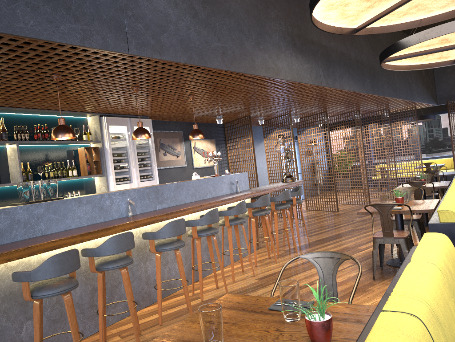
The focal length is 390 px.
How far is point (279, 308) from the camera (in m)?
2.04
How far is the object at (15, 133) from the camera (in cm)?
563.2
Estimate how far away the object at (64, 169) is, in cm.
619.9
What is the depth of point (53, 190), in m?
3.90
